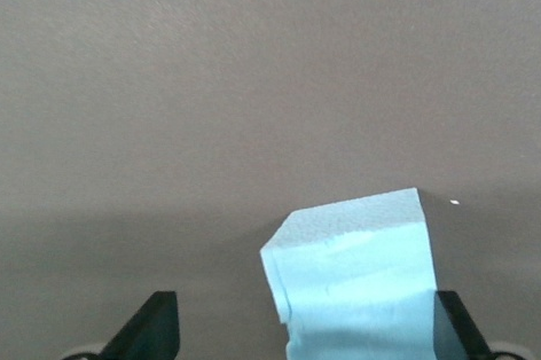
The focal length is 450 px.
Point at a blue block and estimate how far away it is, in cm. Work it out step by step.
Pixel: (350, 263)
Edge pixels: (281, 319), (435, 289)
Apparent span = √((435 - 281)² + (319 - 289)²) = 157 px
True span ≈ 5.3 cm
Distance from the camera = focal length × true span / apparent span = 450 × 5.3 / 157 = 15.2 cm
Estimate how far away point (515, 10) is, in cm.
19.0
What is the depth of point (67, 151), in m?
0.215
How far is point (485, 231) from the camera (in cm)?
20.1
